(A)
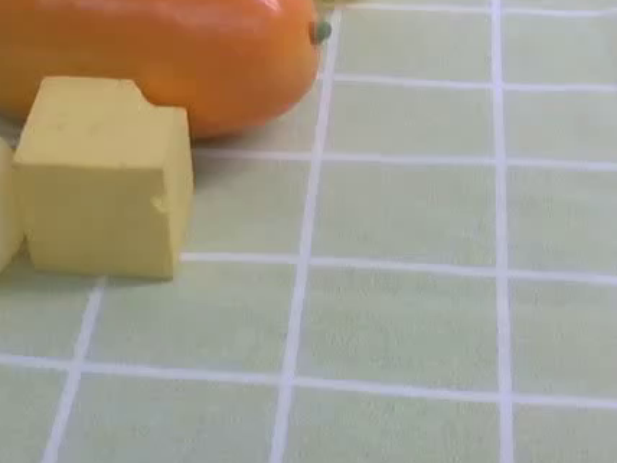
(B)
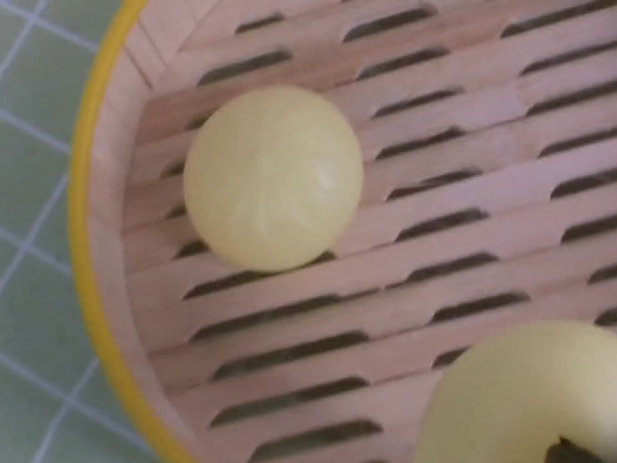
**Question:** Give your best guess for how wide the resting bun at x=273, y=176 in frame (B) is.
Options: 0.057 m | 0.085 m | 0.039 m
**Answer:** 0.057 m

